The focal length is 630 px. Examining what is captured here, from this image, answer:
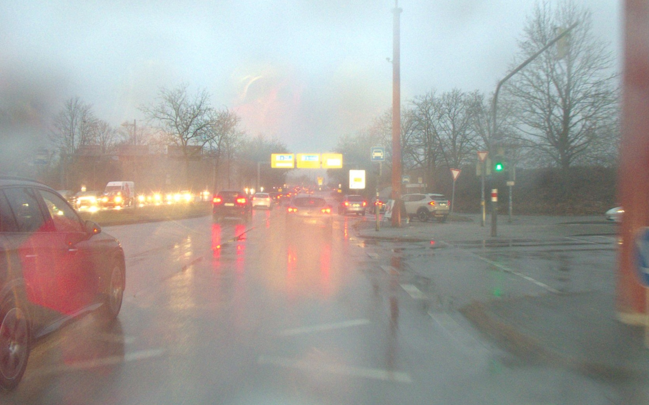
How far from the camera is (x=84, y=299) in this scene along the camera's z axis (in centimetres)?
639

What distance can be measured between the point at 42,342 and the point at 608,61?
276 inches

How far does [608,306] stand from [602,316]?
111 mm

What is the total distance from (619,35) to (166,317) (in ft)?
21.2

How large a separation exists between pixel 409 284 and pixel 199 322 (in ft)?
14.8

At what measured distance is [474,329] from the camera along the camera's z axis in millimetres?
7445

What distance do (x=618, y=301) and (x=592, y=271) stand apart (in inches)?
15.1

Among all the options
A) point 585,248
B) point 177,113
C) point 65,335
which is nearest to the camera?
point 65,335

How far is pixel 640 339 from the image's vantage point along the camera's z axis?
6401 mm

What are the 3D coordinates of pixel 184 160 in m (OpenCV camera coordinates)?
(-13.33, -3.80, 59.95)

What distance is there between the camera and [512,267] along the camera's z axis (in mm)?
37171

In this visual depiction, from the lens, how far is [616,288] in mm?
6481

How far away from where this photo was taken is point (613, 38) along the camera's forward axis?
308 inches

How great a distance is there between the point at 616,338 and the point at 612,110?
2.83 metres

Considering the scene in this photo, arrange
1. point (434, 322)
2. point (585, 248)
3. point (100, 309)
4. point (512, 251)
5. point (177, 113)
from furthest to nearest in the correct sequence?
point (177, 113) > point (512, 251) > point (434, 322) > point (100, 309) > point (585, 248)

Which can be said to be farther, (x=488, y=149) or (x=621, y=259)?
(x=488, y=149)

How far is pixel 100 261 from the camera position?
280 inches

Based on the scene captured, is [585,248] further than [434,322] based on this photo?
No

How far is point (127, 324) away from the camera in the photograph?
701cm

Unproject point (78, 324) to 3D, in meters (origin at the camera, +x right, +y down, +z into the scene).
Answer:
(-2.41, 1.14, 6.18)

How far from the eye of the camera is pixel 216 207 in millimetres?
32193

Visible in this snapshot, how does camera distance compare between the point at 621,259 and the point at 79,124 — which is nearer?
the point at 621,259

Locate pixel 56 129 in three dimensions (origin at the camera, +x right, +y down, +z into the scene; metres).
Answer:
(-10.88, -2.84, 25.53)
